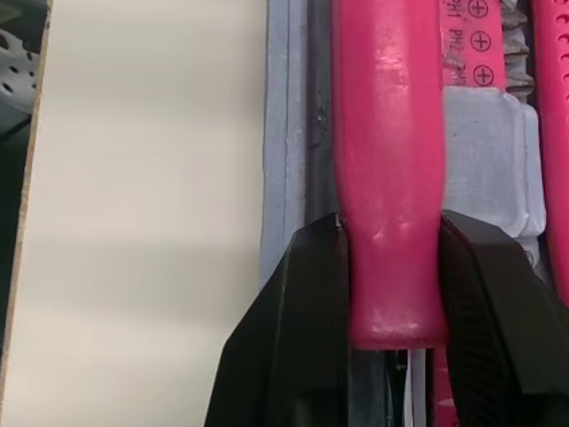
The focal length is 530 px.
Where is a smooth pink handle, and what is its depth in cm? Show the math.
Position in the image: (386, 89)
Edges: (334, 115), (441, 111)
Span in the image = √((441 - 334)² + (115 - 111)²) = 107 px
True span ≈ 1.9 cm
Depth = focal length · true span / span in the image = 530 · 1.9 / 107 = 9.4 cm
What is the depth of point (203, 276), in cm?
11.7
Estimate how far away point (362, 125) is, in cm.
9.2
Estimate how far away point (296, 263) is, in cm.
7.6
